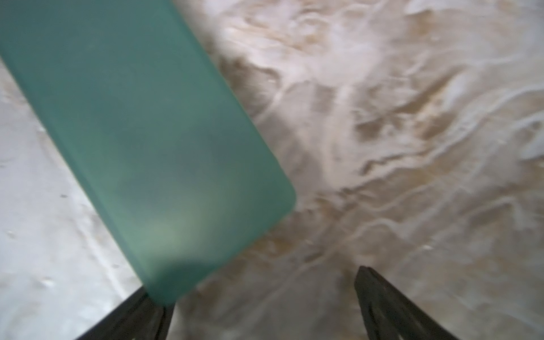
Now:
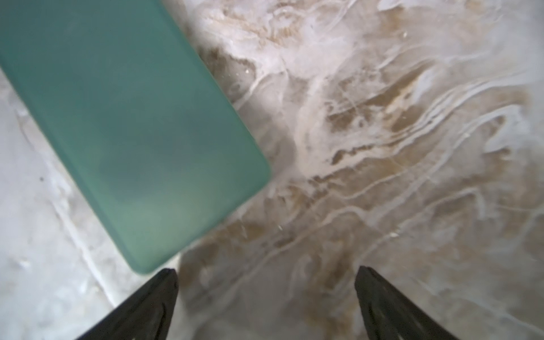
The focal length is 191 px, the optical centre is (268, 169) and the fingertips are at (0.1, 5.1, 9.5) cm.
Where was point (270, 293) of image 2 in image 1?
[300, 310]
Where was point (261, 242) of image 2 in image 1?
[289, 257]
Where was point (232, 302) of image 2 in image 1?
[261, 320]
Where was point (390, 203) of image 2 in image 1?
[422, 214]
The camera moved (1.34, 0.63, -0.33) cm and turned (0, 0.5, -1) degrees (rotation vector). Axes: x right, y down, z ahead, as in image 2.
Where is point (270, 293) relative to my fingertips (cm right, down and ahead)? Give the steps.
Match in image 1: (300, 310)
Lens distortion: small
Corrected for the turn = (300, 310) rotated by (0, -0.5, 1) degrees = (296, 310)
Parallax in x = 296 - 270 = 26 px
Pixels from centre = 296 - 268 = 28 px
Depth = (focal length * move right - pixels from centre * move ahead) / parallax = (191 * 1.34 - 28 * (-0.33)) / 26 = (255.94 - (-9.24)) / 26 = 265.18 / 26 = 10.2 cm
Right of the camera ≈ 0.1 cm
Down from the camera ≈ 6.2 cm
Offset = (right, down, depth) - fingertips = (0.1, 6.2, 10.2) - (0.1, 5.1, 9.5) = (0.0, 1.1, 0.7) cm
Between the fingers? maybe
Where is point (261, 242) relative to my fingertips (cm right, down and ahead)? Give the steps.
Match in image 1: (289, 257)
Lens distortion: small
Corrected for the turn = (289, 257) rotated by (0, -0.5, 1) degrees = (286, 257)
Parallax in x = 286 - 261 = 25 px
Pixels from centre = 286 - 268 = 18 px
Depth = (focal length * move right - pixels from centre * move ahead) / parallax = (191 * 1.34 - 18 * (-0.33)) / 25 = (255.94 - (-5.94)) / 25 = 261.88 / 25 = 10.5 cm
Right of the camera ≈ -0.4 cm
Down from the camera ≈ 3.7 cm
Offset = (right, down, depth) - fingertips = (-0.4, 3.7, 10.5) - (0.1, 5.1, 9.5) = (-0.5, -1.4, 1.0) cm
Between the fingers? maybe
